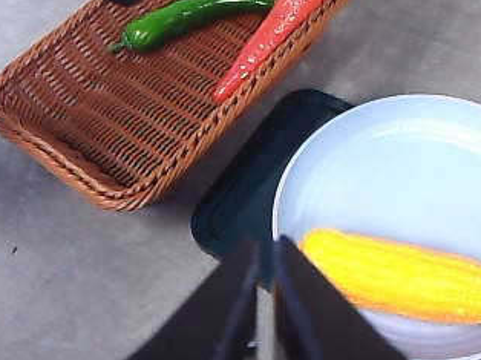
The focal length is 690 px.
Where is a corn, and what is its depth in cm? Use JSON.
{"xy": [388, 276], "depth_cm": 41.8}
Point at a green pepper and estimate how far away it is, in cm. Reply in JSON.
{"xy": [146, 32], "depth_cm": 59.9}
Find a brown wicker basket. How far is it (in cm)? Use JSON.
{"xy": [118, 123], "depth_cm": 57.9}
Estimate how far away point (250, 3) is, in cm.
62.2
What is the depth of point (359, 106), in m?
0.522
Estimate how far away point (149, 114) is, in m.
0.580
